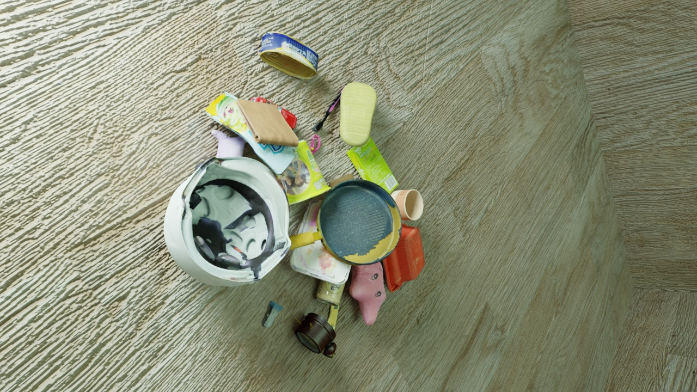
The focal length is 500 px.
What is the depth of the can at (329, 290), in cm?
119.1
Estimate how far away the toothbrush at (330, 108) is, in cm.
124.2
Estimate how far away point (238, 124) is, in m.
0.977
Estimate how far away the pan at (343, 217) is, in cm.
108.5
